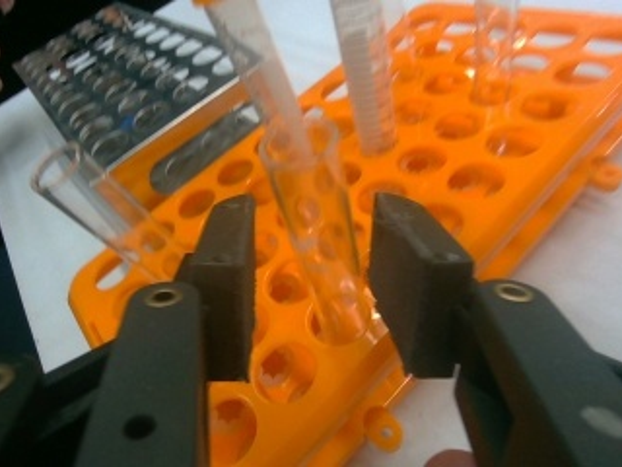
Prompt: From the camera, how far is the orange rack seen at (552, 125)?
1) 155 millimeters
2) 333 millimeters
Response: 1

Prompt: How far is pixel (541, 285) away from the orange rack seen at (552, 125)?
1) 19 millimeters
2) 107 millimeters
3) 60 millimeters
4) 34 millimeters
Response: 3

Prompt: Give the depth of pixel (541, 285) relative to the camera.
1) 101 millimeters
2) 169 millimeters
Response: 2

